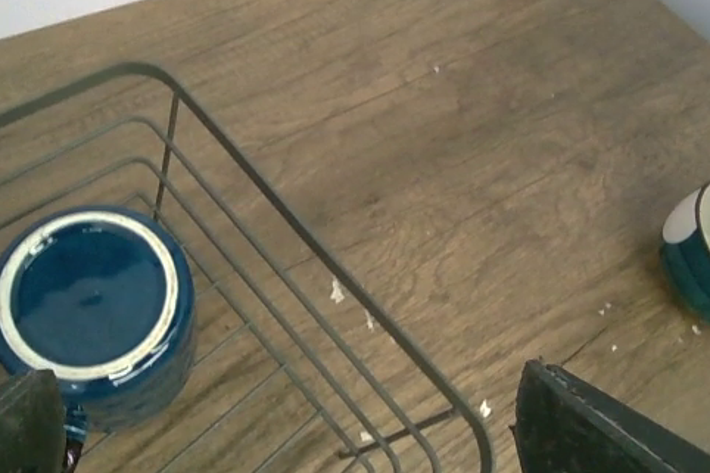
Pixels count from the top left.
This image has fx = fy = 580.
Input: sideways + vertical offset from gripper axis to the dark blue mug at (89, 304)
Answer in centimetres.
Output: Left by 7.9 centimeters and down by 6.6 centimeters.
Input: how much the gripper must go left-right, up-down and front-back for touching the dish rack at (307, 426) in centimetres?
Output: Right by 1.1 centimeters, down by 18.2 centimeters and forward by 16.5 centimeters.
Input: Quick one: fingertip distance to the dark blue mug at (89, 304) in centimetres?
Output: 15.7 centimeters.
